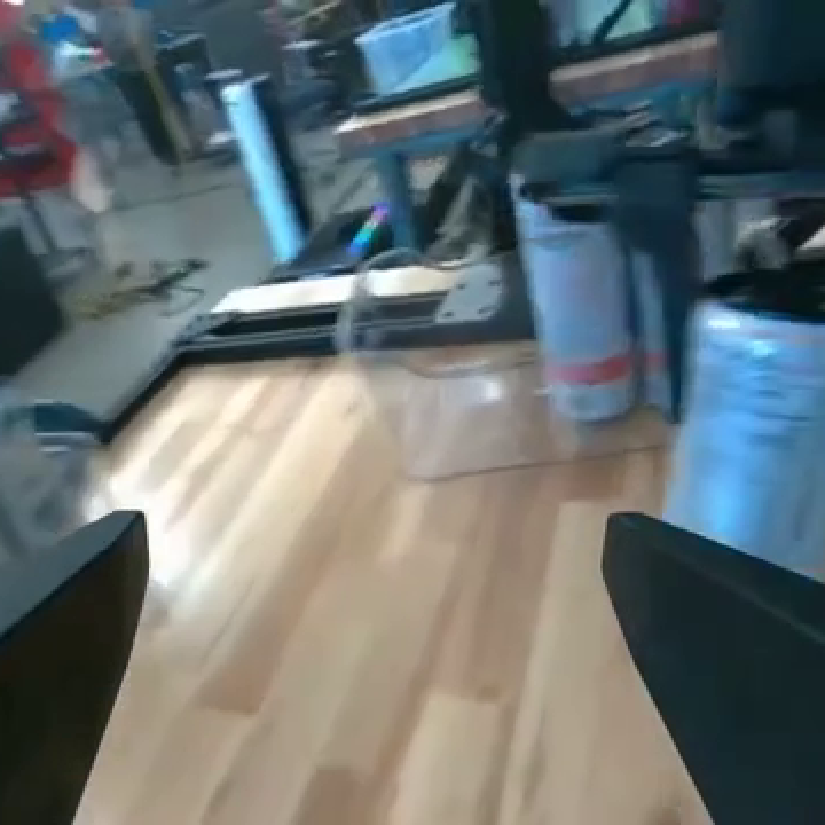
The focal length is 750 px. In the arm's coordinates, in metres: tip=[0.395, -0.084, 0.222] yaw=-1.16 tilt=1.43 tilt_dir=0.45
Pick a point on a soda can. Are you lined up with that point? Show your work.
Soda can: at (571, 250)
Spot straight below the gripper: below the image
Error right in the image ~ 0.118 m
Error up in the image ~ 0.343 m
Image right, in the arm's axes = (cos(yaw), sin(yaw)) = (cos(-1.16), sin(-1.16)) = (0.399, -0.917)
Image up, in the arm's axes = (-sin(yaw), cos(yaw)) = (0.917, 0.399)
Move = error right * image right + error up * image up = 0.118 * (0.399, -0.917) + 0.343 * (0.917, 0.399) = (0.362, 0.029) m
Target = tip + move = (0.395, -0.084) + (0.362, 0.029) = (0.757, -0.055) m
Distance to move = sqrt(0.362**2 + 0.029**2) = 0.363 m
Lined up (within 0.02 m)? 0.363 >= 0.02, so no
